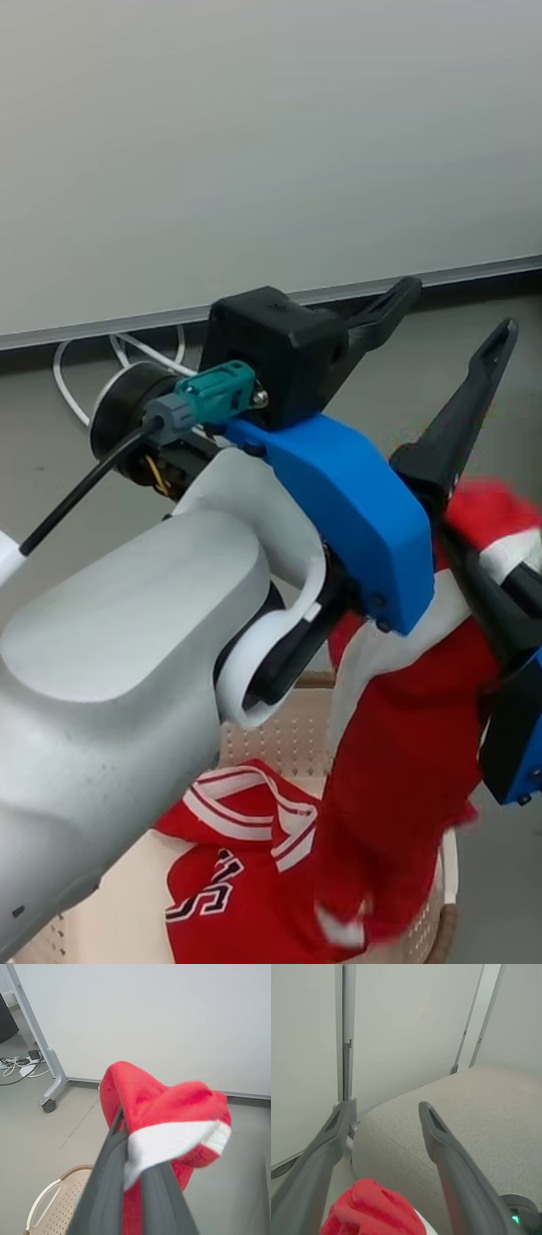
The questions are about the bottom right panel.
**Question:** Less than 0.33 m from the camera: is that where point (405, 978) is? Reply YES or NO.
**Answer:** NO

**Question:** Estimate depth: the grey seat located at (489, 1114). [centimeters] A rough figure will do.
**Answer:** 59

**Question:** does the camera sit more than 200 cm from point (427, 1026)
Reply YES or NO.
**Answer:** NO

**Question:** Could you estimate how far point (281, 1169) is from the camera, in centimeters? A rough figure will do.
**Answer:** 70

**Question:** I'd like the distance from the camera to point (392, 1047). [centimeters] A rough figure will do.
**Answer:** 87

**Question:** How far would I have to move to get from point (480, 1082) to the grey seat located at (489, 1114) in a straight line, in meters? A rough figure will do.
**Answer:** 0.27

